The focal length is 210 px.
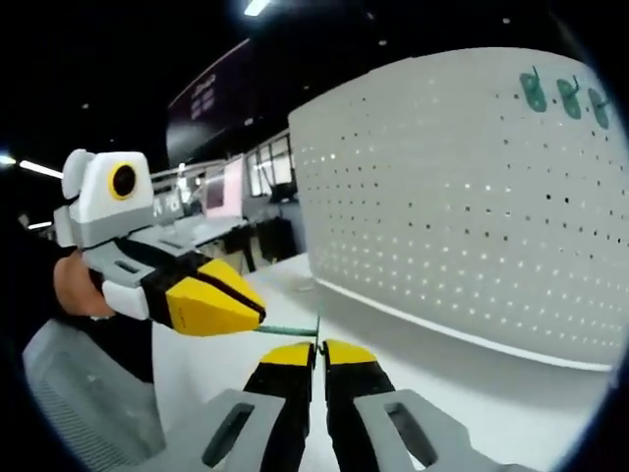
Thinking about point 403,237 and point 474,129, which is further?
point 403,237

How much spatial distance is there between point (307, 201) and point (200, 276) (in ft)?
1.06

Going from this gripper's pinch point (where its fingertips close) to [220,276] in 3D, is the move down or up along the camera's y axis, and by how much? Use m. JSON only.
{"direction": "up", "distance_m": 0.036}

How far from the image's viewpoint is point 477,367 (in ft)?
0.54

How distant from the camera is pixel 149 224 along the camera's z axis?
0.13 meters

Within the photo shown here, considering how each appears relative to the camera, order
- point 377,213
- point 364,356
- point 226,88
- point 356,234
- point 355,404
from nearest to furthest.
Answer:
point 355,404 → point 364,356 → point 377,213 → point 356,234 → point 226,88

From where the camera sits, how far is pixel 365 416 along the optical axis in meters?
0.04

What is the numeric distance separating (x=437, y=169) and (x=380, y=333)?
0.770ft

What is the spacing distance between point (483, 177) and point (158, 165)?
580.1 centimetres

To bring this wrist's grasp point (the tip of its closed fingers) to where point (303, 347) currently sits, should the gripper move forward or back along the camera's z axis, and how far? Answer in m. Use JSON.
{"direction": "back", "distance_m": 0.034}

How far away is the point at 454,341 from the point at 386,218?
203 mm

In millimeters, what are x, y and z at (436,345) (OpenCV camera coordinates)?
(161, 139, 225)

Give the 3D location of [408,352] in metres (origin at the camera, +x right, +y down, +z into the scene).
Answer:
(0.118, 0.144, 0.228)

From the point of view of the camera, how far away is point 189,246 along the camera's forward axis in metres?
0.13

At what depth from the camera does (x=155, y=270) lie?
93 millimetres

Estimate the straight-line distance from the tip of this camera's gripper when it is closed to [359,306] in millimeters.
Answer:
237

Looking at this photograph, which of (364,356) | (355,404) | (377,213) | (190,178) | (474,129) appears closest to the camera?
(355,404)

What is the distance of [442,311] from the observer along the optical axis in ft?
0.79

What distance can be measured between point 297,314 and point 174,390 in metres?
0.25

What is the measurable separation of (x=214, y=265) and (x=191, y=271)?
0.02 metres

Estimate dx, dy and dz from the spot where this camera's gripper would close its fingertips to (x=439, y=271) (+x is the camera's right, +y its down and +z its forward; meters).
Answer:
(0.146, -0.018, 0.108)

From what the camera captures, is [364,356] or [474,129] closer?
[364,356]

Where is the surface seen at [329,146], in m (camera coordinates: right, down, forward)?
(0.019, -0.160, 0.318)

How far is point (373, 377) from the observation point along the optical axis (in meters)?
0.07

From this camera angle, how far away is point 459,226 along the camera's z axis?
0.20 metres

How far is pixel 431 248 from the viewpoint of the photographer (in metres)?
0.24

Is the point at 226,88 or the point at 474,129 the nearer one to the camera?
the point at 474,129
